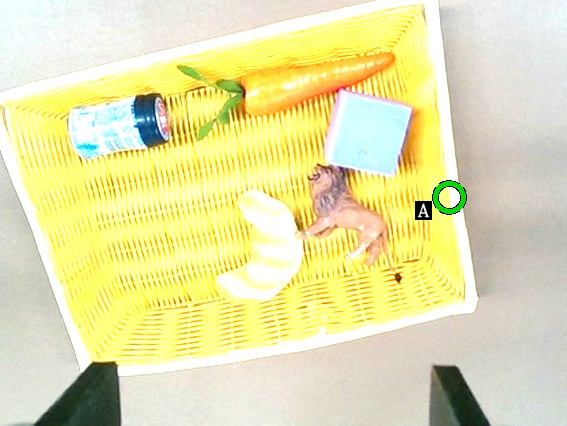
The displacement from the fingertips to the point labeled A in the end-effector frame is 13.2 centimetres right, 1.2 centimetres up and 30.6 centimetres forward.
